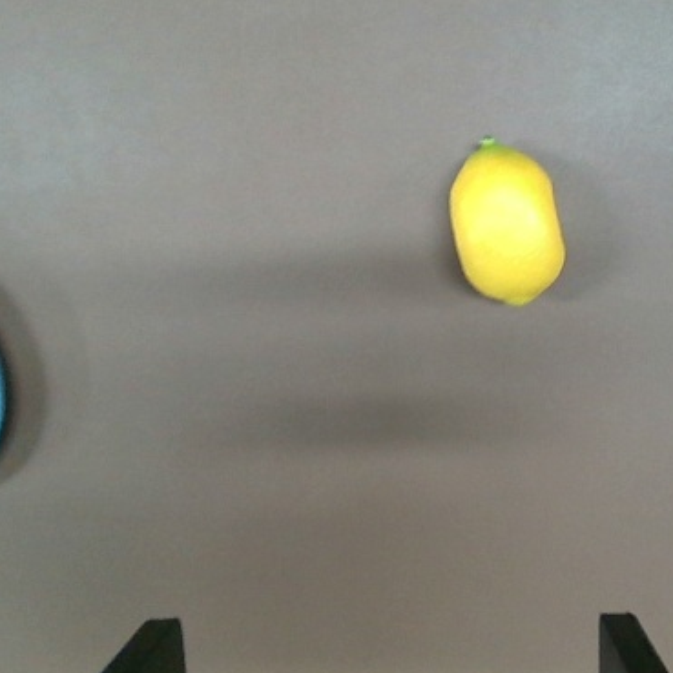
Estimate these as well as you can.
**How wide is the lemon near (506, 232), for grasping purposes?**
Approx. 0.055 m.

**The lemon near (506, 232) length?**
Approx. 0.094 m.

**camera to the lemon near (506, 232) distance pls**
Approx. 0.369 m.

